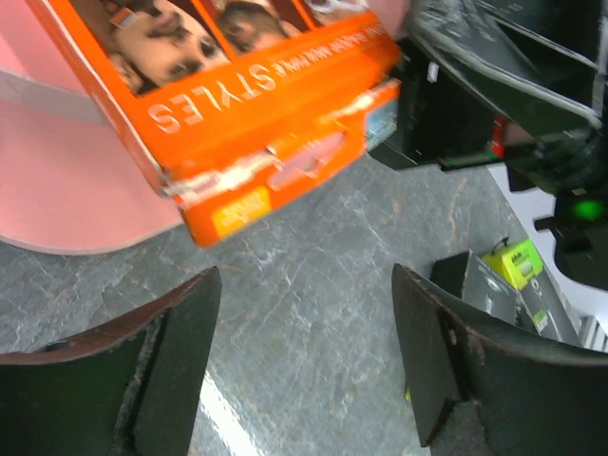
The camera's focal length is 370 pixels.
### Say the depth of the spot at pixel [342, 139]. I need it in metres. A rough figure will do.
0.14 metres from the camera.

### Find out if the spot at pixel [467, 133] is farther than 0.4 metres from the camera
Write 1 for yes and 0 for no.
0

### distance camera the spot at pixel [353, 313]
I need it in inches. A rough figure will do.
Estimated at 15 inches.

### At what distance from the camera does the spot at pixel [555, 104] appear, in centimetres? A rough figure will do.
It's roughly 12 centimetres from the lens.

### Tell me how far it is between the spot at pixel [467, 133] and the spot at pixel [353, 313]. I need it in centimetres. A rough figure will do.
About 25 centimetres.

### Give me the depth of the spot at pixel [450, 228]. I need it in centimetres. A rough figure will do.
About 53 centimetres from the camera.

